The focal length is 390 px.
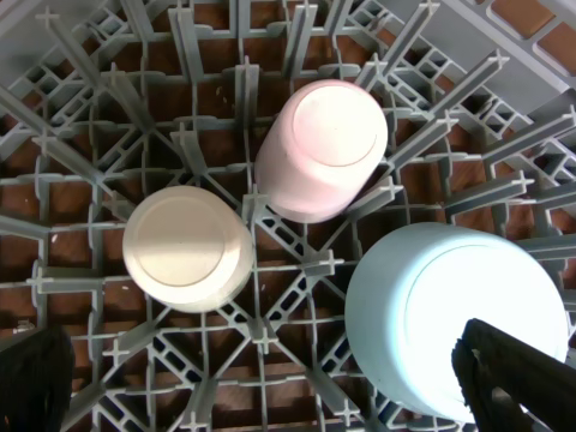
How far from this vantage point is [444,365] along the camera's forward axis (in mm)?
200

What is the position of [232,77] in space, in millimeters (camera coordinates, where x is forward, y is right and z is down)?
(306, -45, -110)

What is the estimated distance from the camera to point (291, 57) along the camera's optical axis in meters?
0.280

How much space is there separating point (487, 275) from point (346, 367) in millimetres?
123

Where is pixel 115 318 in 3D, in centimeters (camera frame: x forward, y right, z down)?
(27.4, -12.5, 7.5)

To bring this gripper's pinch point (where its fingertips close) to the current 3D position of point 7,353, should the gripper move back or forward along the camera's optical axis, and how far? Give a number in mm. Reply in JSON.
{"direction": "back", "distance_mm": 23}

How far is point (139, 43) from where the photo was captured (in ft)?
1.000

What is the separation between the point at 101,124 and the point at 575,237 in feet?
1.056

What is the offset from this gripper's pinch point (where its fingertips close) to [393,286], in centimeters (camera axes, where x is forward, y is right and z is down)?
(11.4, 6.2, 0.2)

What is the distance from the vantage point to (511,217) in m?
0.326

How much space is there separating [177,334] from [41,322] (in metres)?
0.095

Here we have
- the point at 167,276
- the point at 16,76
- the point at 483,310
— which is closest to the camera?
the point at 167,276

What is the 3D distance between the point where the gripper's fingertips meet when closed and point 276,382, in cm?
19.3

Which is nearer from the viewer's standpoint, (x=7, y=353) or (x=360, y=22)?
(x=7, y=353)

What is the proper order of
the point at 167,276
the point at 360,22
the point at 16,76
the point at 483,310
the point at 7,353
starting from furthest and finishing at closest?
the point at 360,22 → the point at 16,76 → the point at 483,310 → the point at 167,276 → the point at 7,353

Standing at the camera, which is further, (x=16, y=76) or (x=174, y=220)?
(x=16, y=76)

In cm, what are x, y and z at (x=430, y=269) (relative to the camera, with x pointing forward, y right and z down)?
(20.5, 7.2, 2.7)

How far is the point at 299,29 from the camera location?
0.247 m

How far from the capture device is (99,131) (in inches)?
11.12

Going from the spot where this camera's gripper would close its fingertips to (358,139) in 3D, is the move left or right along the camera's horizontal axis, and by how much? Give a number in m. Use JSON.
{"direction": "right", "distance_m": 0.044}

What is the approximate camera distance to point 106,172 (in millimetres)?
283

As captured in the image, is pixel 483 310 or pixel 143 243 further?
pixel 483 310

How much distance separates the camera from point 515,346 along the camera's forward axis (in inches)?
3.19

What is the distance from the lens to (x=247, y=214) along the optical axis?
24.5 centimetres

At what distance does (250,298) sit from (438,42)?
25.1cm

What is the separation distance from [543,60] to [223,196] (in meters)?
0.242

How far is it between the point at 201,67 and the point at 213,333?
0.640 ft
